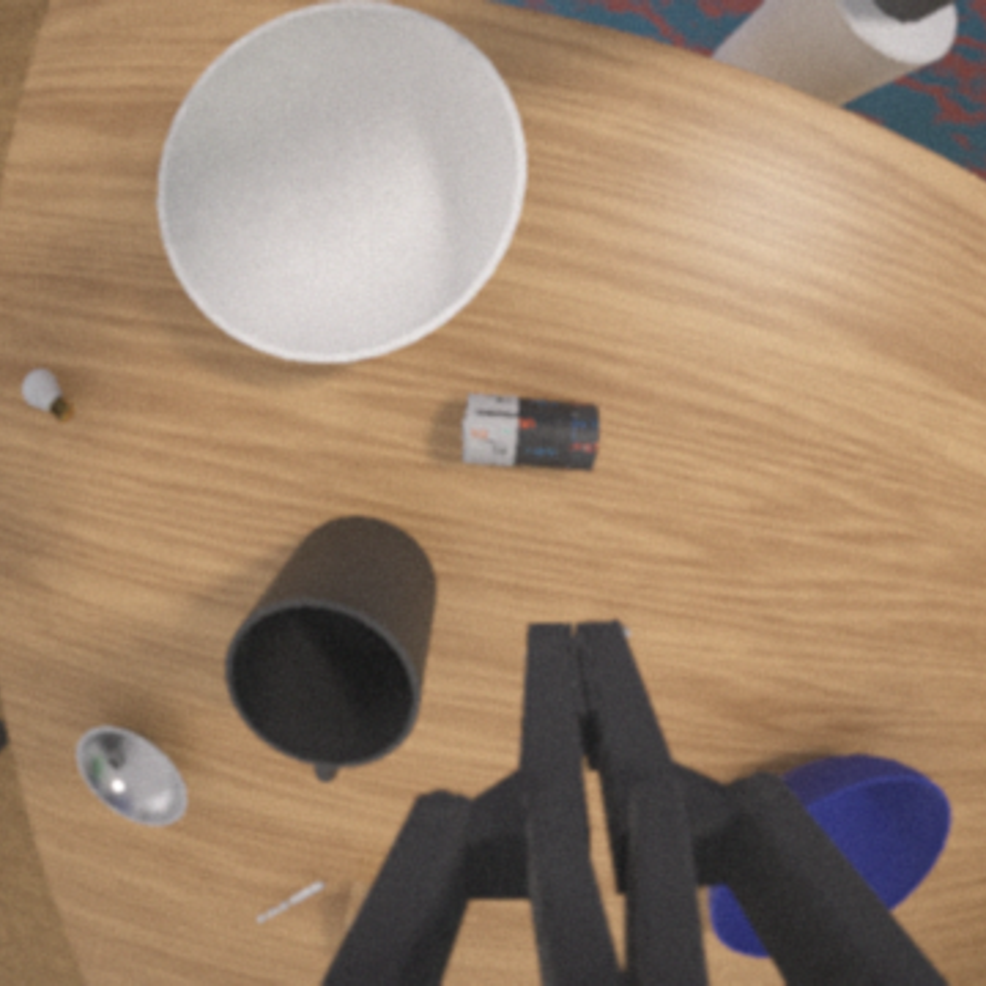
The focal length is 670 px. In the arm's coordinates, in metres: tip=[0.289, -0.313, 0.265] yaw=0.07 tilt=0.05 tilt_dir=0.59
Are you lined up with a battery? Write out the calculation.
Battery: pixel (529, 434)
Spot straight below the gripper: (526, 461)
Gap right in the image ≈ 0.002 m
Gap up in the image ≈ 0.014 m
Image right, in the arm's axes = (cos(yaw), sin(yaw)) = (cos(0.07), sin(0.07)) = (0.998, 0.070)
Image up, in the arm's axes = (-sin(yaw), cos(yaw)) = (-0.070, 0.998)
Move = gap right × image right + gap up × image up = 0.002 × (0.998, 0.070) + 0.014 × (-0.070, 0.998) = (0.001, 0.014) m
New position = tip + move = (0.289, -0.313) + (0.001, 0.014) = (0.290, -0.299) m
Distance to move = √(0.001² + 0.014²) = 0.014 m
Lined up (within 0.02 m)? 0.014 < 0.02, so yes
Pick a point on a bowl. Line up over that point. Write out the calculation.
Bowl: pixel (340, 182)
Spot straight below the gripper: (526, 461)
Gap right in the image ≈ -0.085 m
Gap up in the image ≈ 0.136 m
Image right, in the arm's axes = (cos(yaw), sin(yaw)) = (cos(0.07), sin(0.07)) = (0.998, 0.070)
Image up, in the arm's axes = (-sin(yaw), cos(yaw)) = (-0.070, 0.998)
Move = gap right × image right + gap up × image up = -0.085 × (0.998, 0.070) + 0.136 × (-0.070, 0.998) = (-0.094, 0.130) m
New position = tip + move = (0.289, -0.313) + (-0.094, 0.130) = (0.195, -0.183) m
Distance to move = √((-0.094)² + 0.130²) = 0.160 m
Already lined up (within 0.02 m)? 0.160 ≥ 0.02, so no
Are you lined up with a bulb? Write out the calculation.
Bulb: pixel (47, 395)
Spot straight below the gripper: (526, 461)
Gap right in the image ≈ -0.255 m
Gap up in the image ≈ 0.046 m
Image right, in the arm's axes = (cos(yaw), sin(yaw)) = (cos(0.07), sin(0.07)) = (0.998, 0.070)
Image up, in the arm's axes = (-sin(yaw), cos(yaw)) = (-0.070, 0.998)
Move = gap right × image right + gap up × image up = -0.255 × (0.998, 0.070) + 0.046 × (-0.070, 0.998) = (-0.258, 0.028) m
New position = tip + move = (0.289, -0.313) + (-0.258, 0.028) = (0.031, -0.285) m
Distance to move = √((-0.258)² + 0.028²) = 0.260 m
Lined up (within 0.02 m)? 0.260 ≥ 0.02, so no
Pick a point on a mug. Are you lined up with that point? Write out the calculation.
Mug: pixel (327, 655)
Spot straight below the gripper: (526, 461)
Gap right in the image ≈ -0.109 m
Gap up in the image ≈ -0.106 m
Image right, in the arm's axes = (cos(yaw), sin(yaw)) = (cos(0.07), sin(0.07)) = (0.998, 0.070)
Image up, in the arm's axes = (-sin(yaw), cos(yaw)) = (-0.070, 0.998)
Move = gap right × image right + gap up × image up = -0.109 × (0.998, 0.070) + (-0.106) × (-0.070, 0.998) = (-0.101, -0.113) m
New position = tip + move = (0.289, -0.313) + (-0.101, -0.113) = (0.188, -0.426) m
Distance to move = √((-0.101)² + (-0.113)²) = 0.152 m
Lined up (within 0.02 m)? 0.152 ≥ 0.02, so no
